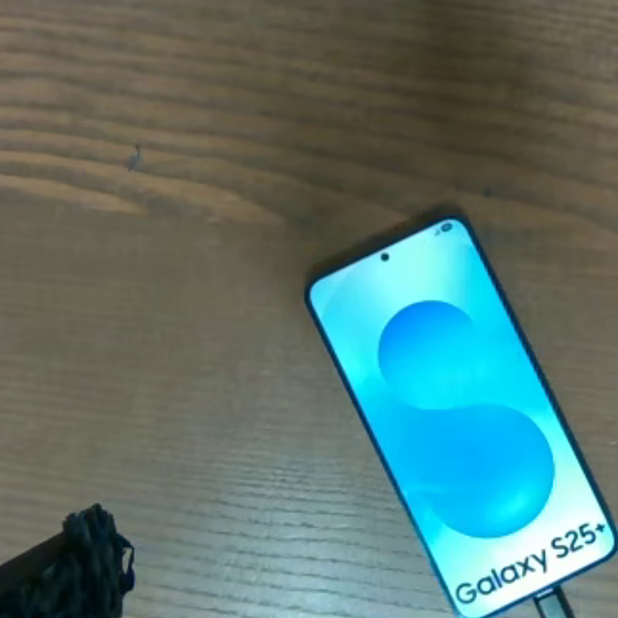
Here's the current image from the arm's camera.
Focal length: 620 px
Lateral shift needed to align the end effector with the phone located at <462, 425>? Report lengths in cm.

From here, 2.8 cm to the right.

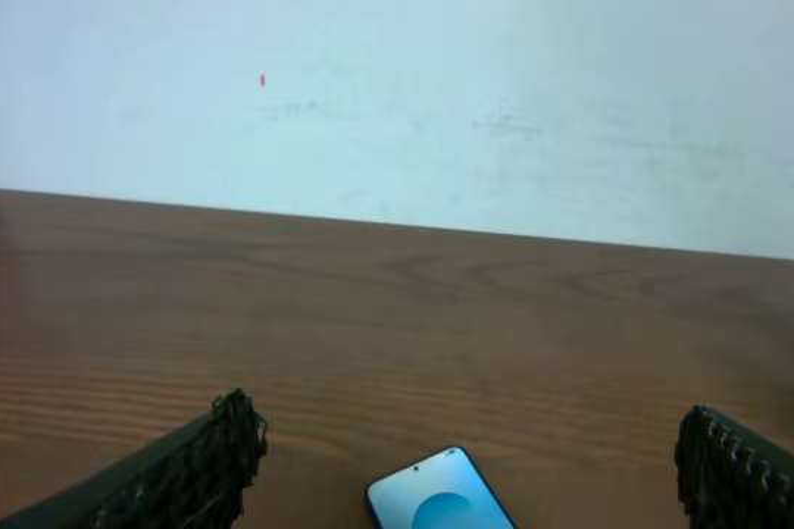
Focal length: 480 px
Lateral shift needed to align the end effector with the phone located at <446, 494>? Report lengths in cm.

From here, 1.5 cm to the left.

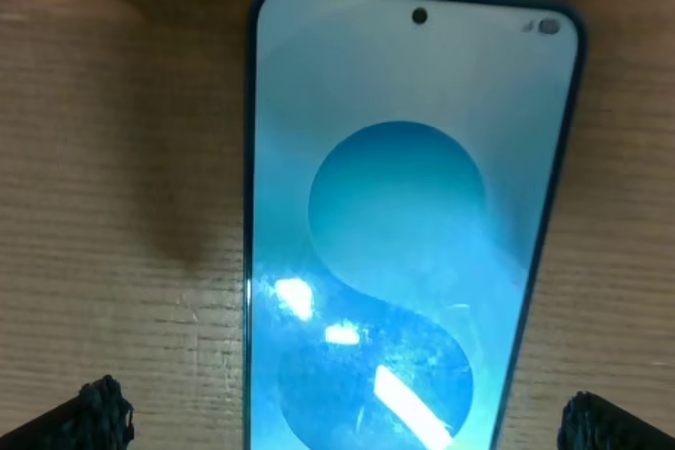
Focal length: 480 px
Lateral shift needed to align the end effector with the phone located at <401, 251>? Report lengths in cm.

From here, 1.5 cm to the right.

